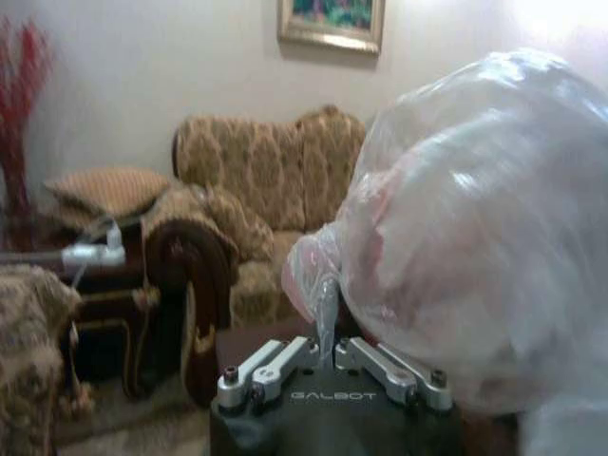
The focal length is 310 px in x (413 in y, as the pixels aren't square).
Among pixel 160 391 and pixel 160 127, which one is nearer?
pixel 160 391

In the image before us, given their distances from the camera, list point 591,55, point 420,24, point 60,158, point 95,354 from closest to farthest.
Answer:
point 95,354 < point 60,158 < point 420,24 < point 591,55

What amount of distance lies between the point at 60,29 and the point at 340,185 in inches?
67.32

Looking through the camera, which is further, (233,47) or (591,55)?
(591,55)

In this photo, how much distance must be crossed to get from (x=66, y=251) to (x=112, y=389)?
508 millimetres

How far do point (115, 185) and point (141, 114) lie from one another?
1.736ft

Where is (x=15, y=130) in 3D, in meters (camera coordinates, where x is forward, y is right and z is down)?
(1.555, -1.483, -0.379)

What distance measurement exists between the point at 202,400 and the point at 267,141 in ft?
3.668

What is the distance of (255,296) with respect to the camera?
132.5 centimetres

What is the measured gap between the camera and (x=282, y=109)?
85.06 inches

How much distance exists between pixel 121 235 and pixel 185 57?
39.92 inches

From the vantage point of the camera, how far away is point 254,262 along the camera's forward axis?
1.453 m

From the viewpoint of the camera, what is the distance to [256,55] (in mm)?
2034

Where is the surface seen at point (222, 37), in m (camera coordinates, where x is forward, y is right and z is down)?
(1.944, -0.539, -0.915)

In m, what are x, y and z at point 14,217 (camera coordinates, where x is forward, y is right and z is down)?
(1.578, -1.512, -0.051)

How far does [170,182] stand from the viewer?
5.590ft

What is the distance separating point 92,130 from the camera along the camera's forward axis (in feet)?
5.920

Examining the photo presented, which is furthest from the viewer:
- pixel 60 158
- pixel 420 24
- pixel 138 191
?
pixel 420 24

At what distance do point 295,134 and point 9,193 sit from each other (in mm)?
1540

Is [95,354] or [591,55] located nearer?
[95,354]

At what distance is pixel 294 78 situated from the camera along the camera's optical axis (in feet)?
7.048

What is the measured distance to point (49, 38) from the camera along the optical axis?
1663 millimetres

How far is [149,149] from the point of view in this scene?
1.921m
